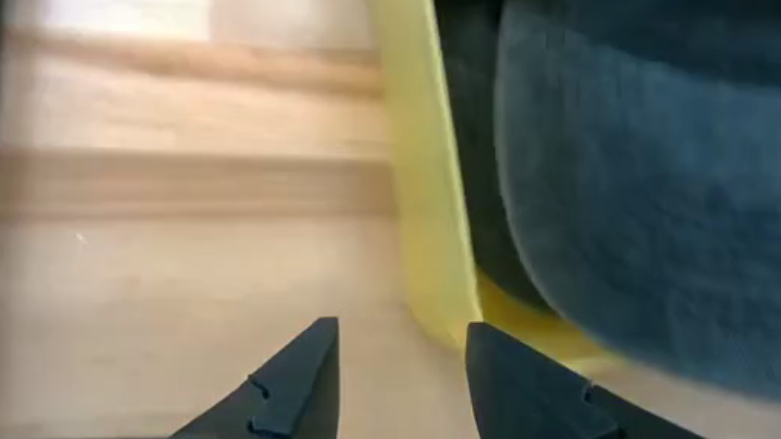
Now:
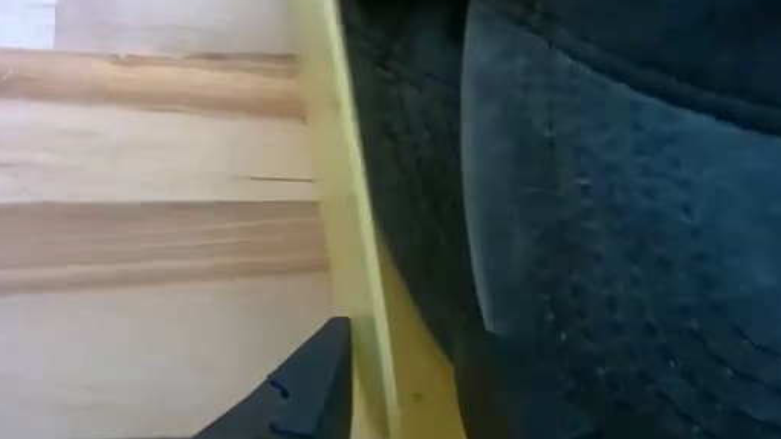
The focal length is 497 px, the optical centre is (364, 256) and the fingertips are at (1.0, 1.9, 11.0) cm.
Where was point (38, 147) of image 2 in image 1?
[196, 113]
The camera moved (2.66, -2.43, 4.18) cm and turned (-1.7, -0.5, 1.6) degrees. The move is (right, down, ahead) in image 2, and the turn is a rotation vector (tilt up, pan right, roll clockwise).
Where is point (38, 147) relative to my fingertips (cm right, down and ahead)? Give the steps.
Match in image 1: (196, 113)
Lens distortion: small
Without the rotation = (196, 113) rotated by (1.7, 0.5, -1.6) degrees = (195, 102)
Shift in x = 195 − 38 = 157 px
Pixels from centre = 195 − 364 = -169 px
Depth = (focal length × move right − pixels from centre × move ahead) ÷ shift = (497 × 2.66 − (-169) × 4.18) ÷ 157 = (1322.02 − (-706.42)) ÷ 157 = 2028.44 ÷ 157 = 12.9 cm
Right of the camera ≈ -8.6 cm
Down from the camera ≈ -2.9 cm
From the fingertips = (right, down, depth) − fingertips = (-8.6, -2.9, 12.9) − (1.0, 1.9, 11.0) = (-9.6, -4.8, 1.9) cm
Would the fingertips close on that exact spot? no
